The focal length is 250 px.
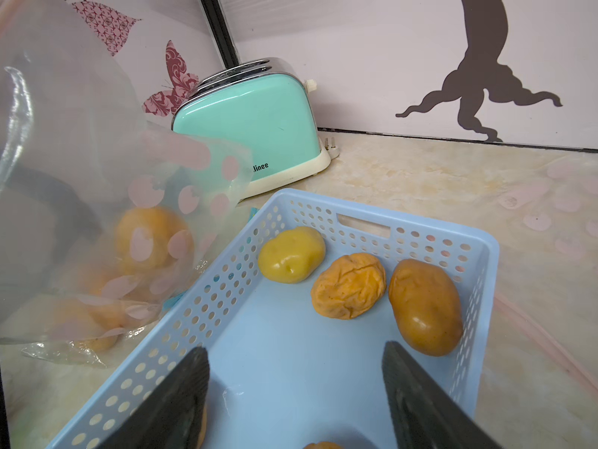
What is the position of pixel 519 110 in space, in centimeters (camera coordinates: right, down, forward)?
(37.3, -18.1, 42.4)

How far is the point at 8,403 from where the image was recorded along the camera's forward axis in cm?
33.2

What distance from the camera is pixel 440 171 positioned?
0.42 m

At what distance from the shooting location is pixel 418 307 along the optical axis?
9.09 inches

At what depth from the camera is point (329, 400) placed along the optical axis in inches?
9.62

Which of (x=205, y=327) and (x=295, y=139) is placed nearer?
(x=205, y=327)

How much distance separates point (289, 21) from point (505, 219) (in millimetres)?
556

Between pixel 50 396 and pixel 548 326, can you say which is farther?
pixel 50 396

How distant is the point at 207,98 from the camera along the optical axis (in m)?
0.40

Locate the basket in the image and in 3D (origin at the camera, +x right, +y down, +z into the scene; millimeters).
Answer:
(450, 233), at (144, 7, 241)

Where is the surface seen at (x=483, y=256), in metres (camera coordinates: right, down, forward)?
(0.163, 0.025, 0.225)

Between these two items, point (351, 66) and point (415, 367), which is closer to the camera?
point (415, 367)

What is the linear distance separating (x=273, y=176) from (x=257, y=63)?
19.7 cm

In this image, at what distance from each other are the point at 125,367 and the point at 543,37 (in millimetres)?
656

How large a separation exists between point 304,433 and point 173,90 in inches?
27.39

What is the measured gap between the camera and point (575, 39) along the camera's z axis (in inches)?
13.71

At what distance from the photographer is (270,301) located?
0.33 m

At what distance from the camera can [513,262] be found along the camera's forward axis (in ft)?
0.95
